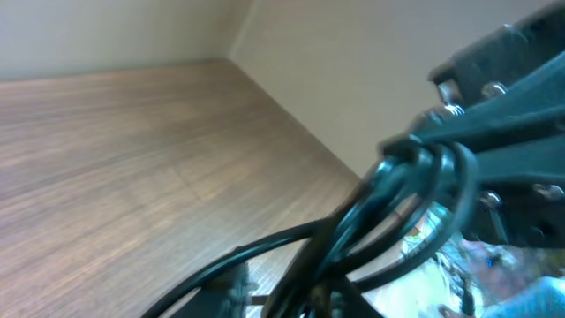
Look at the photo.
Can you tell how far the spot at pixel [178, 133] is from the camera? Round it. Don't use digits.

Sixty-three centimetres.

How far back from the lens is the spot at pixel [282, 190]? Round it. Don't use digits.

Sixty-seven centimetres.

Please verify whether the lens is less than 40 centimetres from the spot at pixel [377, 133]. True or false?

False.

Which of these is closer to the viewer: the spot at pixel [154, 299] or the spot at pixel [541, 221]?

The spot at pixel [541, 221].

